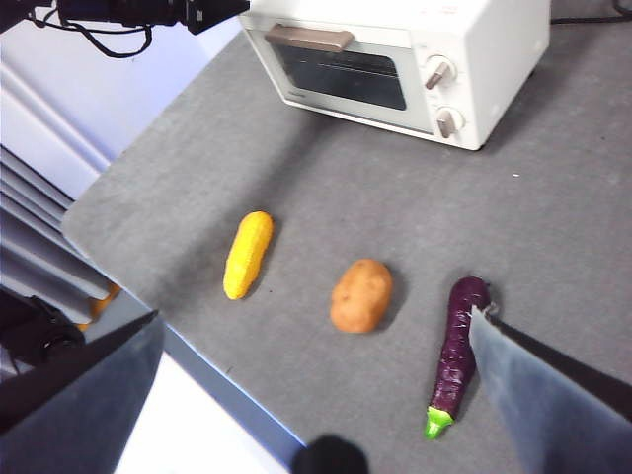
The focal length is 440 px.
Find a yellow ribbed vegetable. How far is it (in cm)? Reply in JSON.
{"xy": [253, 236], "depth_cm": 62.1}
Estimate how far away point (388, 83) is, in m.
0.565
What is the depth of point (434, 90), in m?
0.518
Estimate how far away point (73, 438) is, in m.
0.053
